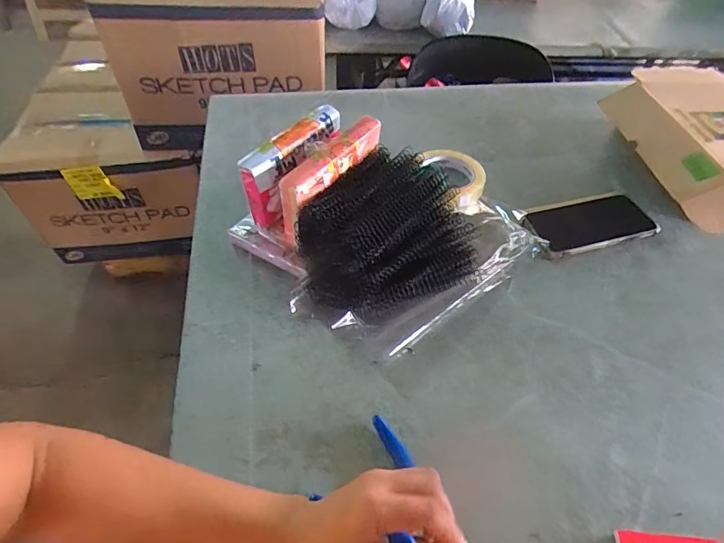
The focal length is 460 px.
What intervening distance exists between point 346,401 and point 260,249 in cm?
21.5

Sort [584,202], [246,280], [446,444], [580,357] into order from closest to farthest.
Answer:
[446,444] → [580,357] → [246,280] → [584,202]

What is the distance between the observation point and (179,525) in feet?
1.06

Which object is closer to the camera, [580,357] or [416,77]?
[580,357]

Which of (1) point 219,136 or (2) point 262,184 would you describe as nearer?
(2) point 262,184

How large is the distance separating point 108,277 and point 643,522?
176.7cm

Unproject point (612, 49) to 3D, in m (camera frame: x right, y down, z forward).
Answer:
(0.813, -0.718, 1.431)

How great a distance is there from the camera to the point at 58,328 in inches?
67.01

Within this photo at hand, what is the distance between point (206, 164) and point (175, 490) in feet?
1.56

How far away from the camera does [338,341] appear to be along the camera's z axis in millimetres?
479

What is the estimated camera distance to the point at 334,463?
0.40 m

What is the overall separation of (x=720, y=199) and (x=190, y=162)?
4.225ft

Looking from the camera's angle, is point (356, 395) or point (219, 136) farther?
point (219, 136)

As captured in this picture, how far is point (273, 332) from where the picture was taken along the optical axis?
0.49m

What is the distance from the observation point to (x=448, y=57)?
1276mm

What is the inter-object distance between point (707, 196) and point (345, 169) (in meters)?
0.49

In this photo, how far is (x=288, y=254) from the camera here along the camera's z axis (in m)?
0.53

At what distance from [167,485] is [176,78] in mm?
1148

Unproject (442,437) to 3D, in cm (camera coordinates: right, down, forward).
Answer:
(7.2, 14.7, 40.4)

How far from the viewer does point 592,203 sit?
615mm

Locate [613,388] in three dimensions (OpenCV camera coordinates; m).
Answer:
(0.252, 0.117, 0.441)

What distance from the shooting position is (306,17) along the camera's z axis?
1.22 m

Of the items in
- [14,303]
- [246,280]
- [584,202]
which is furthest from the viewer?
[14,303]
